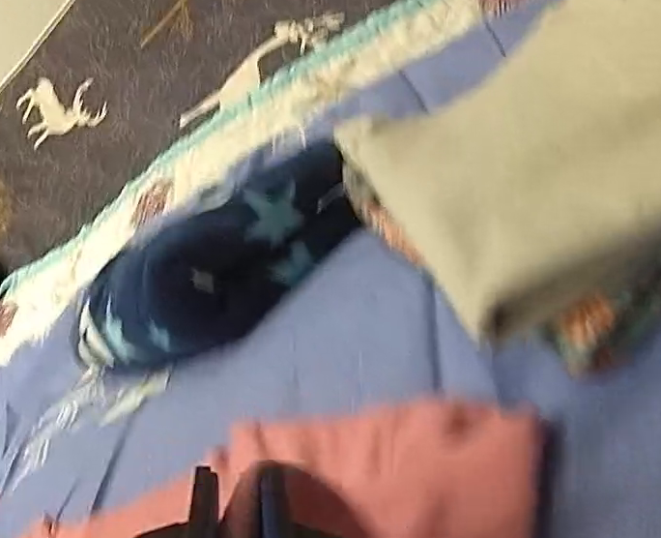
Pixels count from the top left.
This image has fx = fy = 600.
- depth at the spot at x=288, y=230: 43.0 centimeters
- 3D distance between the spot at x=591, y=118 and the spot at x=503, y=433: 12.4 centimeters
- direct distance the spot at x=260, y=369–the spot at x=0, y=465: 63.9 centimeters
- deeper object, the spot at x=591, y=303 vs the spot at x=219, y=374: The spot at x=219, y=374
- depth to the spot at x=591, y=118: 21.2 centimeters
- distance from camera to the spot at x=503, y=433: 18.3 centimeters
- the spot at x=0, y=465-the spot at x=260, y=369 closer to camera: The spot at x=260, y=369
